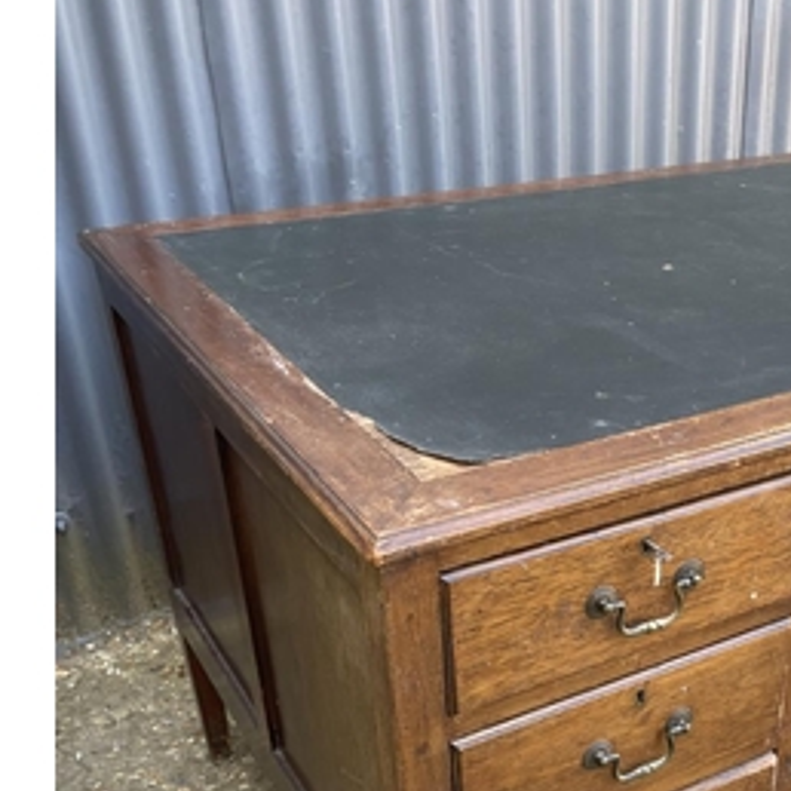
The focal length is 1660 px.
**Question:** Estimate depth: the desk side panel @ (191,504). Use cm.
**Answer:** Its depth is about 216 cm.

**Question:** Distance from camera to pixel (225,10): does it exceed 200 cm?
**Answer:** yep

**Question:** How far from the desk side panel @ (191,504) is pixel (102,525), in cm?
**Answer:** Estimated: 74 cm.

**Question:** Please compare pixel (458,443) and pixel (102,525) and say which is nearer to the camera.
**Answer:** It looks like pixel (458,443) is nearer.

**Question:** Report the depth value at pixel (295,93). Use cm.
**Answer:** Close to 266 cm.

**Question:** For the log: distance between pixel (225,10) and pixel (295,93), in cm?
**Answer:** Close to 17 cm.

